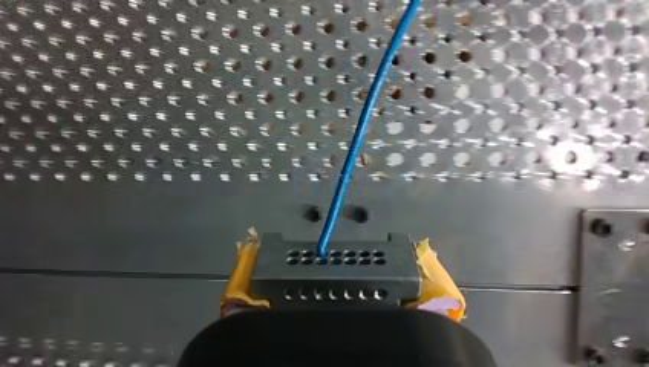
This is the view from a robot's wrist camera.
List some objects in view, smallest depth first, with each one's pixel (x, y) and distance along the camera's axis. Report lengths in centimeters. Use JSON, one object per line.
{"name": "metal plate", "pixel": [614, 300], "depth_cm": 27.3}
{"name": "metal plate", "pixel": [101, 321], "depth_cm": 33.5}

